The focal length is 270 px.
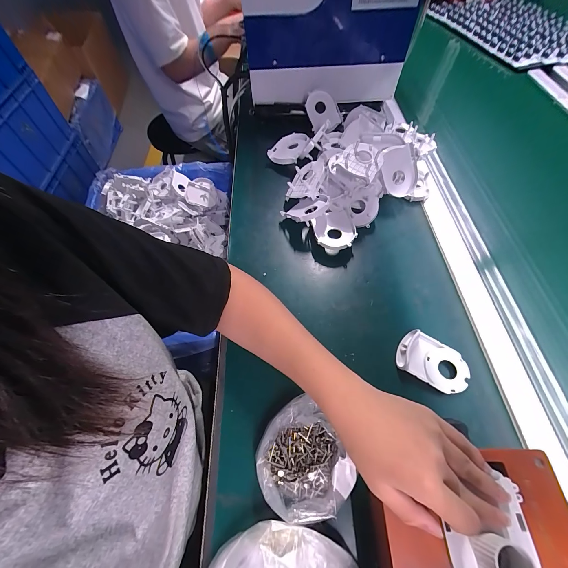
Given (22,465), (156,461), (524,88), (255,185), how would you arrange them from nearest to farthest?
(22,465), (156,461), (255,185), (524,88)

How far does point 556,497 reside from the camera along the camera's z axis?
220 mm

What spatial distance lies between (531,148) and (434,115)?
0.364m

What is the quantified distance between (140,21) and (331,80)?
0.538m

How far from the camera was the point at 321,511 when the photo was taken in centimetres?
25.2

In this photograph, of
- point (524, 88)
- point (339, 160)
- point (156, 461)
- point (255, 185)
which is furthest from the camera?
point (524, 88)

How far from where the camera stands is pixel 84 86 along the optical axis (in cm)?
134.5

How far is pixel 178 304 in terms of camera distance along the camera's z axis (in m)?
0.269

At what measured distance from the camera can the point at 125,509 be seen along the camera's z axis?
0.223 meters

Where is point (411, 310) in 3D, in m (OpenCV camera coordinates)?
(0.183, 0.038, 0.381)

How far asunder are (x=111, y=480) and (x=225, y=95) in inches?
27.56

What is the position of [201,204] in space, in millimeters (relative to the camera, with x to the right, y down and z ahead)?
(-223, -215, 719)

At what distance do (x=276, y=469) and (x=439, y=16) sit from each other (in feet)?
3.984

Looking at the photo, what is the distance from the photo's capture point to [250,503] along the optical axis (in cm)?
27.5

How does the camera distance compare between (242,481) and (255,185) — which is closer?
(242,481)

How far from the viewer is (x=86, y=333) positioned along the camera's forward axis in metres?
0.197

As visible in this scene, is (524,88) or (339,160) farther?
(524,88)

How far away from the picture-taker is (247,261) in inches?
16.94

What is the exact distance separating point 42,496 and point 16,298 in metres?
0.124

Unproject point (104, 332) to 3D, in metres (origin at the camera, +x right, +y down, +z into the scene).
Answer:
(-0.139, 0.037, 0.206)

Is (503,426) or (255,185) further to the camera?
(255,185)

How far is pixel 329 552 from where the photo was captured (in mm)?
236

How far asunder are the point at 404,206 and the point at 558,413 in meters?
0.355
